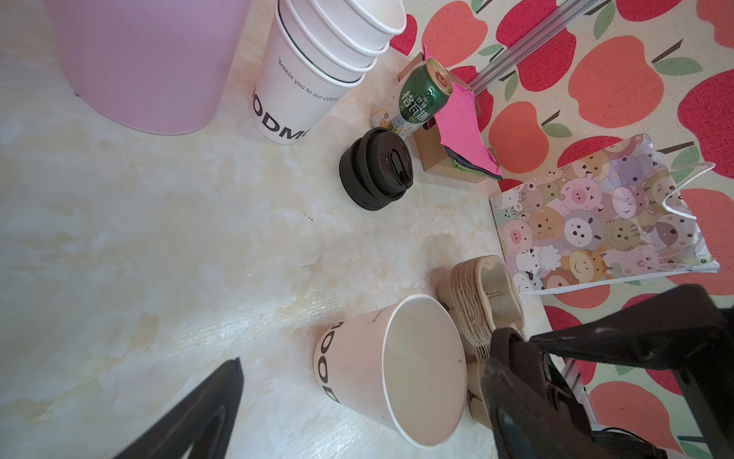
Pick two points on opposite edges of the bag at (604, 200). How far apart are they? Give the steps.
True size: about 21.7 cm
Endpoints: (598, 152), (615, 282)
Size in pixels = sqrt((615 - 598)^2 + (282 - 152)^2) = 131 px
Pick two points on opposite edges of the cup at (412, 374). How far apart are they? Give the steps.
True size: about 10.6 cm
Endpoints: (338, 402), (463, 355)
Size in pixels = sqrt((463 - 338)^2 + (402 - 355)^2) = 134 px
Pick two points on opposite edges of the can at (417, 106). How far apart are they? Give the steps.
True size: about 6.2 cm
Endpoints: (397, 85), (429, 119)
Size in pixels = sqrt((429 - 397)^2 + (119 - 85)^2) = 47 px
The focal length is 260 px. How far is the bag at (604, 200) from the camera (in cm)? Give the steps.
Depth = focal length * true size / size in pixels = 260 * 21.7 / 131 = 43.1 cm
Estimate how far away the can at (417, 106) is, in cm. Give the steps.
Depth = focal length * true size / size in pixels = 260 * 6.2 / 47 = 34.3 cm
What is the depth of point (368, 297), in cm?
30.3
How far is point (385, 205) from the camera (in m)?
0.343
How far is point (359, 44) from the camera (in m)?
0.186
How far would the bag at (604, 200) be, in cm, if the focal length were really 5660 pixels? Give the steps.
Depth = focal length * true size / size in pixels = 5660 * 21.7 / 131 = 937.6 cm
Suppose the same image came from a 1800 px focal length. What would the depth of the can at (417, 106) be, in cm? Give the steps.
Depth = focal length * true size / size in pixels = 1800 * 6.2 / 47 = 237.4 cm
